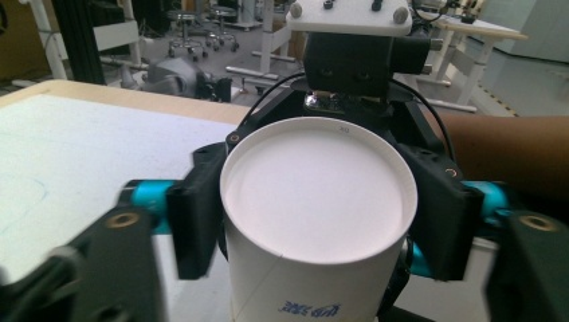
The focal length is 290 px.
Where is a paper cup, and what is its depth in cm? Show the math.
Location: (318, 191)
Endpoints: (226, 220), (411, 220)
Apparent size = 411 - 226 = 185 px
True size ~ 4.8 cm
Depth = focal length * true size / apparent size = 290 * 4.8 / 185 = 7.5 cm
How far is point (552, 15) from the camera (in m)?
3.84
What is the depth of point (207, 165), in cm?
8.6
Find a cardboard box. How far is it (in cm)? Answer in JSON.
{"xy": [24, 65], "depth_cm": 201.0}
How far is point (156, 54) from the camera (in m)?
2.92
